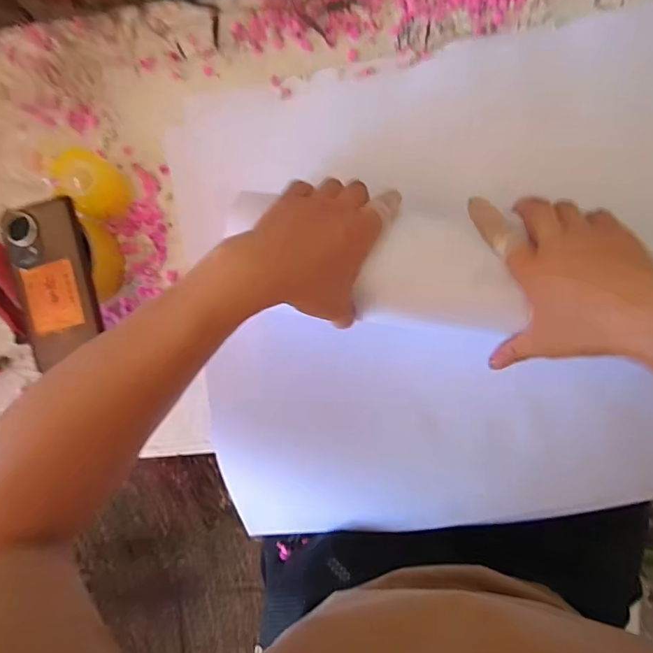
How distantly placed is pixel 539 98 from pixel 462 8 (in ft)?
0.432

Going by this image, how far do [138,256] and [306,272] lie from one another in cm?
25.3

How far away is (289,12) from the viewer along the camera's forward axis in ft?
1.641

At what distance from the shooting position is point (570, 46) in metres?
0.431

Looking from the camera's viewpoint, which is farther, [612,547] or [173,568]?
[173,568]

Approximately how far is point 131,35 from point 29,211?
22.3cm

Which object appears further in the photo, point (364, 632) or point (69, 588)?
point (364, 632)

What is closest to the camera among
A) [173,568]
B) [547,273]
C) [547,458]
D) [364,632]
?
[364,632]

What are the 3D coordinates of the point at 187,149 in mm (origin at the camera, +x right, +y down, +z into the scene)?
(-144, -183, 508)

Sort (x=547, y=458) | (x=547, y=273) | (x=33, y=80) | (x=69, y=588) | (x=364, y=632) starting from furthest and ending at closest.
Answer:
1. (x=33, y=80)
2. (x=547, y=458)
3. (x=547, y=273)
4. (x=364, y=632)
5. (x=69, y=588)

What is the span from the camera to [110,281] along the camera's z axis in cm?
49.0

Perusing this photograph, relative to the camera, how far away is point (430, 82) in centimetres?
46.8

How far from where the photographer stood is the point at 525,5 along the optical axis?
472mm

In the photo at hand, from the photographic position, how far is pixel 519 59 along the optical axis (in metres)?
0.444

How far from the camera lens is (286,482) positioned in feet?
1.591

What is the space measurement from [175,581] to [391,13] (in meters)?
1.220

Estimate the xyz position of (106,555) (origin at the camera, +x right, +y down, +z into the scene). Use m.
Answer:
(-0.526, 0.551, 1.146)

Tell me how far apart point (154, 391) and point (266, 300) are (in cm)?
9.3

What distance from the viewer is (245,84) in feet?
1.651

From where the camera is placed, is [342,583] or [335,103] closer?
[342,583]

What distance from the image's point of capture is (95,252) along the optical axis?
0.476m

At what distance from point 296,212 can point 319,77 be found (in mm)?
213

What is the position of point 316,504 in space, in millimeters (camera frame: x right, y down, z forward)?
(-10, 182, 482)
